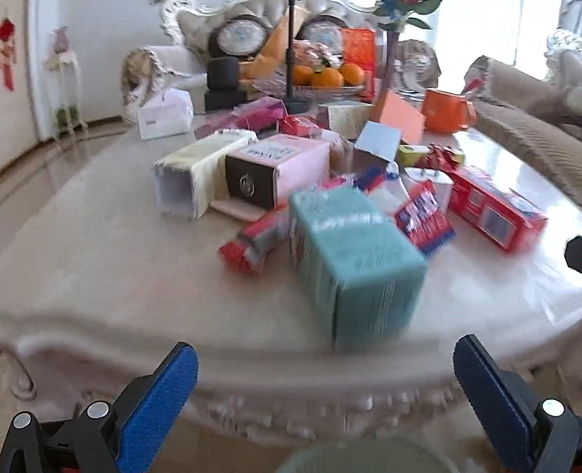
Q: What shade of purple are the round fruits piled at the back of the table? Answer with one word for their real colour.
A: Orange
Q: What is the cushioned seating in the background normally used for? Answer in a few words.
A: Sitting and relaxing
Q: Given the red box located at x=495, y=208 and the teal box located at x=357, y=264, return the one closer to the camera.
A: The teal box
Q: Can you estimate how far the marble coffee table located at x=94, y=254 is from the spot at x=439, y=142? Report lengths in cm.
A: Around 53.2 cm
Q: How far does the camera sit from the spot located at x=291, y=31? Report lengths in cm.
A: Around 58.2 cm
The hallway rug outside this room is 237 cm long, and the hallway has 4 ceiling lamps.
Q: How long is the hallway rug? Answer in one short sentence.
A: The hallway rug is 237 cm long.
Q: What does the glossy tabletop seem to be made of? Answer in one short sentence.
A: It seems to be made of polished stone, such as marble.
